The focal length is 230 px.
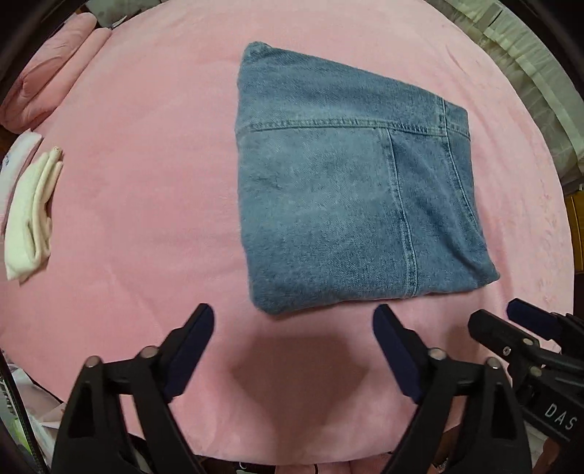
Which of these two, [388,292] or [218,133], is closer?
[388,292]

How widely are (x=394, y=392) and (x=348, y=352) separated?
0.088m

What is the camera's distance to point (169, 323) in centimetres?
24.0

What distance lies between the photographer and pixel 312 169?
23.3 centimetres

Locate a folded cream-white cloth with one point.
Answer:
(33, 218)

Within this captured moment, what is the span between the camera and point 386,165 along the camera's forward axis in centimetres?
22.6

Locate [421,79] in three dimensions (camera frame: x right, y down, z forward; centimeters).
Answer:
(22.5, -29.2, 25.8)

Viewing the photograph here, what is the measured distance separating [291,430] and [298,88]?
1.422 ft

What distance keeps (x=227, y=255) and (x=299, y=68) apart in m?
0.269

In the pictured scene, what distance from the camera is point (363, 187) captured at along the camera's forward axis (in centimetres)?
22.5

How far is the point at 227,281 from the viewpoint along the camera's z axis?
24.1 centimetres

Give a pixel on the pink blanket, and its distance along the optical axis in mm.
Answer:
(146, 218), 260 mm

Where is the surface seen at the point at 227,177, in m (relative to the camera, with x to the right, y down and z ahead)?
(-0.076, -0.085, 0.256)

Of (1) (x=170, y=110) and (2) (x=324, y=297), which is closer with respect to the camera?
(2) (x=324, y=297)

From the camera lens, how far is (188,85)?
0.289m

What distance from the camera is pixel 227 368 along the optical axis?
23.0 cm

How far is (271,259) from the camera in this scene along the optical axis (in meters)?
0.218

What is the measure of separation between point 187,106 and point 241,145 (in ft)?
0.506
